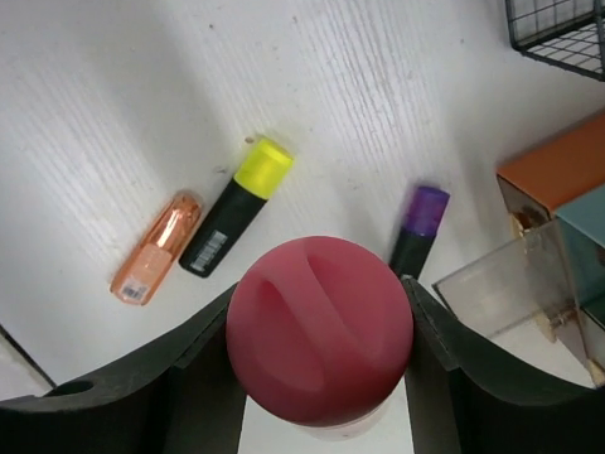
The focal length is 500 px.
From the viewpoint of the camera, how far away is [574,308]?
1.073 feet

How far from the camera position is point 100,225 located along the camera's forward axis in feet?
1.093

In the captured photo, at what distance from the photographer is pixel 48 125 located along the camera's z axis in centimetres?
30.3

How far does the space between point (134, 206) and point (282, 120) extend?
11.1cm

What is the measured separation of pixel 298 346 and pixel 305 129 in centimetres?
23.7

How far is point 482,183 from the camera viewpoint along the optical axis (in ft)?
1.179

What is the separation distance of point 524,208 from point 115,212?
0.893 ft

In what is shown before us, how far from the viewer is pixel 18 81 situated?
0.290 meters

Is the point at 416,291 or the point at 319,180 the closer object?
the point at 416,291

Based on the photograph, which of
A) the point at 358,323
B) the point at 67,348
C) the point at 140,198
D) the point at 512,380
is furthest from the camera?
the point at 67,348

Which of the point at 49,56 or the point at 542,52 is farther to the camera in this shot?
the point at 542,52

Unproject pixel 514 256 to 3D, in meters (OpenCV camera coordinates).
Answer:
(0.128, 0.018, 0.290)

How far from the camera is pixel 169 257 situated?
1.107ft

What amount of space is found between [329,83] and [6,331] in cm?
27.6

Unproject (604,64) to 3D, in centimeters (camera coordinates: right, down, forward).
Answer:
(15.3, -8.2, 23.9)

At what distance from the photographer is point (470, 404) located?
0.210 ft

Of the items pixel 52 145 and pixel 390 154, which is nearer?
pixel 52 145

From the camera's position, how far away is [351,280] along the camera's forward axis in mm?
112

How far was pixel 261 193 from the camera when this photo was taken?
322 millimetres

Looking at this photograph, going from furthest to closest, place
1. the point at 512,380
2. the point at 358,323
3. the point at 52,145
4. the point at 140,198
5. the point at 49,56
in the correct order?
the point at 140,198
the point at 52,145
the point at 49,56
the point at 358,323
the point at 512,380

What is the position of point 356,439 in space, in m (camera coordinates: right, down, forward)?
(0.050, 0.197, 0.457)

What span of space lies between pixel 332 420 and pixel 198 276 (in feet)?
0.884

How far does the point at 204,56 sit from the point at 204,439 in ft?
0.814
